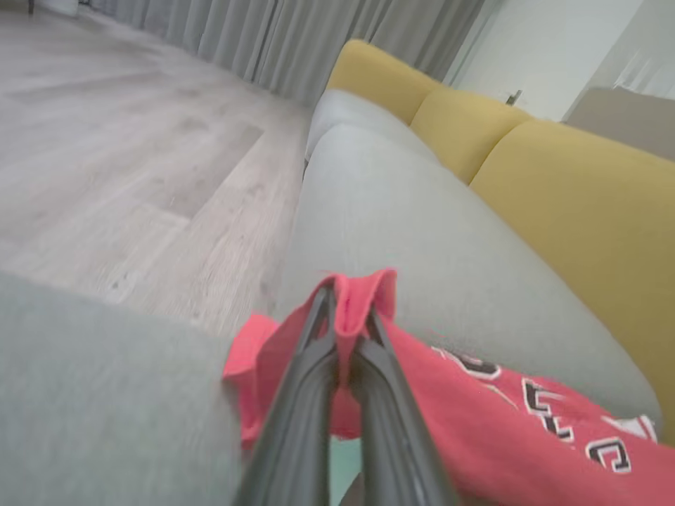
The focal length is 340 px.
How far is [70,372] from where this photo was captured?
0.142 metres

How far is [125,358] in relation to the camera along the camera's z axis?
16.0cm

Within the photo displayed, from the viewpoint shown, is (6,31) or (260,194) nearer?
(260,194)

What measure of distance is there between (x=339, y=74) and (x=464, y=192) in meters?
1.757

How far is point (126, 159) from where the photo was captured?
3.542 ft

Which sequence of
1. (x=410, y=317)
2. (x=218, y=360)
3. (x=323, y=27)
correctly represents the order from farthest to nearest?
(x=323, y=27) → (x=410, y=317) → (x=218, y=360)

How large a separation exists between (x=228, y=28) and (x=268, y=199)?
8.001 ft

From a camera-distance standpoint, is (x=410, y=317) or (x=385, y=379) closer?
(x=385, y=379)

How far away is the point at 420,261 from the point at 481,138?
117.5cm

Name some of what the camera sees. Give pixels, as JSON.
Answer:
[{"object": "garment", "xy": [489, 414]}]

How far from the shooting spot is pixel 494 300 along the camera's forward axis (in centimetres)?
45.4

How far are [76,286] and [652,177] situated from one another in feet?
3.856

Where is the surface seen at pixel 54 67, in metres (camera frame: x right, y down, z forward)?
(-1.184, -0.780, 1.430)

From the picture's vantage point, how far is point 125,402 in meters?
0.141

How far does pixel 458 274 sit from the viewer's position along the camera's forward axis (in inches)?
18.51

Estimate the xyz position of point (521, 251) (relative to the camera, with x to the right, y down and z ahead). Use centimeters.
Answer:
(39.7, -0.2, 73.8)

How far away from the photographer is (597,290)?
0.707 metres

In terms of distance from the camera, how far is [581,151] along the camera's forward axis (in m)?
0.921
